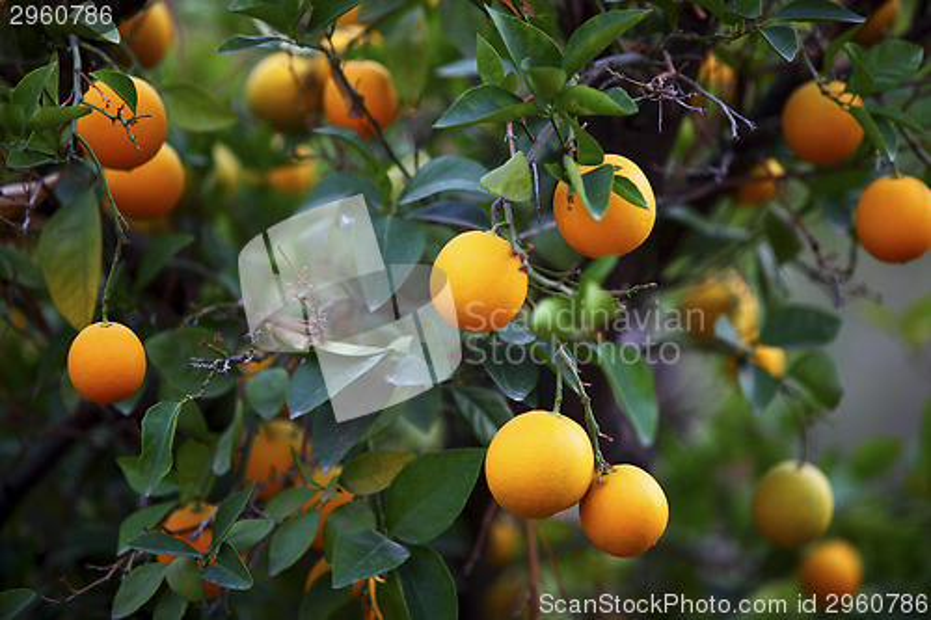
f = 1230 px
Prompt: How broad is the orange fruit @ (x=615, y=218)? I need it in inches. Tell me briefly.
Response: 2.5 in

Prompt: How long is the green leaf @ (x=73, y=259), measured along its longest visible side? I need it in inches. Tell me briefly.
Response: around 4.0 in

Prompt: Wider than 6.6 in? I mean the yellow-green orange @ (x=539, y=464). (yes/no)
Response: no

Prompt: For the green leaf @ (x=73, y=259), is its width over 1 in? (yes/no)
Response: yes

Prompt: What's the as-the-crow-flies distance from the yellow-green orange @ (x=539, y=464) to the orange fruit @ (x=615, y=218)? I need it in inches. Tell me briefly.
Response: About 6.5 in apart.

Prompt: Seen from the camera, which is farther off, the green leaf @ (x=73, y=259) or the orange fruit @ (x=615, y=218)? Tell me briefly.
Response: Looks like the green leaf.

